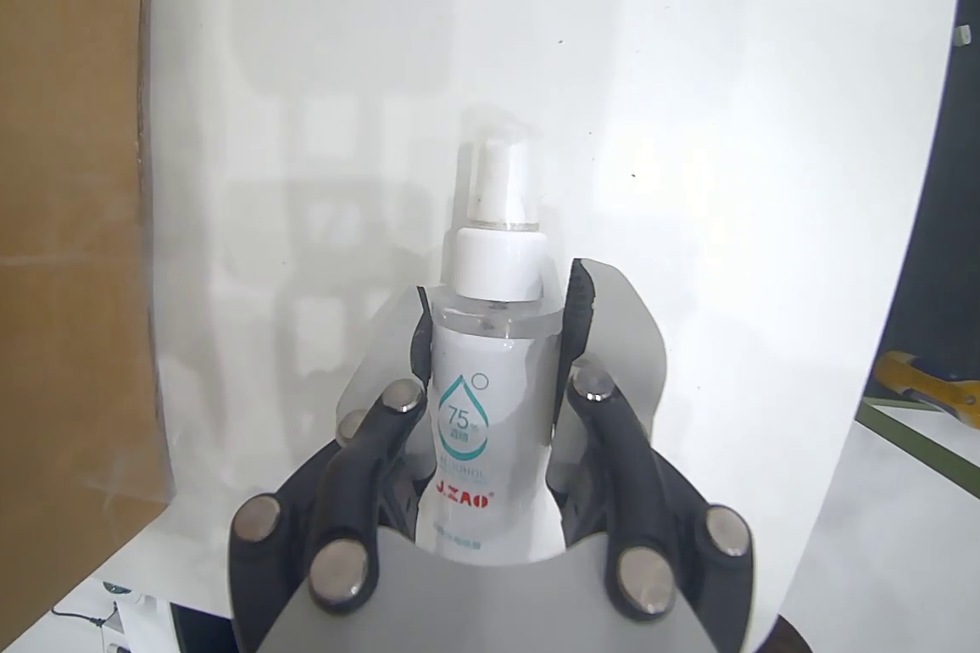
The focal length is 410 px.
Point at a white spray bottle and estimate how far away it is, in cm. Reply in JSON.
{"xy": [485, 506], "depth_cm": 11.3}
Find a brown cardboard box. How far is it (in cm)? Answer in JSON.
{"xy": [70, 447], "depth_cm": 12.5}
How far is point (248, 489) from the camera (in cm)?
16.6
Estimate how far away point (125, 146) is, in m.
0.13
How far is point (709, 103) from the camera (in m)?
0.12
